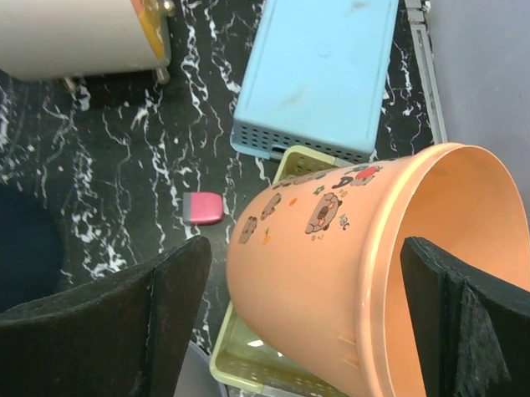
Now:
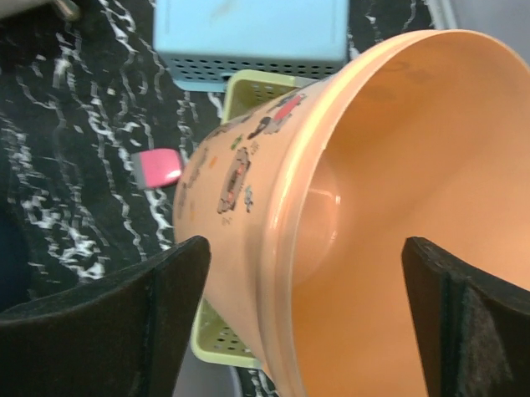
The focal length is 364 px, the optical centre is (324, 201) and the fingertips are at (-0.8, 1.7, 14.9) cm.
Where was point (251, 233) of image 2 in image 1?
[349, 245]
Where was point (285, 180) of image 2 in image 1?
[382, 213]
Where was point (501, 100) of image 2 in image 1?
[492, 200]
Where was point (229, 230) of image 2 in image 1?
[320, 244]
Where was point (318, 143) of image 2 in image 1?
[406, 195]
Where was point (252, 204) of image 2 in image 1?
[349, 225]
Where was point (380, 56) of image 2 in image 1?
[439, 151]
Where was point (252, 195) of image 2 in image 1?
[349, 220]
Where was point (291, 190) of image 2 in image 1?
[389, 220]
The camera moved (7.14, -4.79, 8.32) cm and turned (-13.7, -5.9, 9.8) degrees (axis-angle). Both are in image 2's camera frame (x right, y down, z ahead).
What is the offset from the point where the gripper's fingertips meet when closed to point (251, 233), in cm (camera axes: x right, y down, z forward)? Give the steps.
Match in image 1: (349, 245)
Lens distortion: small
With the camera's turn undone = (349, 245) rotated by (13.7, 5.9, -9.8) degrees = (387, 150)
Parallax in x = 387 − 251 = 136 px
Pixels from centre = 387 − 324 = 63 px
Depth = (focal length × move right − pixels from centre × move ahead) ÷ parallax = (364 × 7.14 − 63 × 8.32) ÷ 136 = (2598.96 − 524.16) ÷ 136 = 2074.8 ÷ 136 = 15.3 cm
Right of the camera = (x − centre x) × depth ÷ focal length = (251 − 324) × 15.3 ÷ 364 = -3.1 cm
Down from the camera = (y − centre y) × depth ÷ focal length = (233 − 201) × 15.3 ÷ 364 = 1.3 cm
From the fingertips = (right, down, depth) − fingertips = (-3.1, 1.3, 15.3) − (-0.8, 1.7, 14.9) = (-2.3, -0.4, 0.4) cm
Between the fingers? maybe
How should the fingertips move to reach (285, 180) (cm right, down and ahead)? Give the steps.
Match in image 1: (382, 213)
Lens distortion: small
With the camera's turn undone = (382, 213) rotated by (13.7, 5.9, -9.8) degrees = (417, 110)
Parallax in x = 417 − 285 = 132 px
Pixels from centre = 417 − 324 = 93 px
Depth = (focal length × move right − pixels from centre × move ahead) ÷ parallax = (364 × 7.14 − 93 × 8.32) ÷ 132 = (2598.96 − 773.76) ÷ 132 = 1825.2 ÷ 132 = 13.8 cm
Right of the camera = (x − centre x) × depth ÷ focal length = (285 − 324) × 13.8 ÷ 364 = -1.5 cm
Down from the camera = (y − centre y) × depth ÷ focal length = (180 − 201) × 13.8 ÷ 364 = -0.8 cm
From the fingertips = (right, down, depth) − fingertips = (-1.5, -0.8, 13.8) − (-0.8, 1.7, 14.9) = (-0.7, -2.5, -1.1) cm
Between the fingers? no
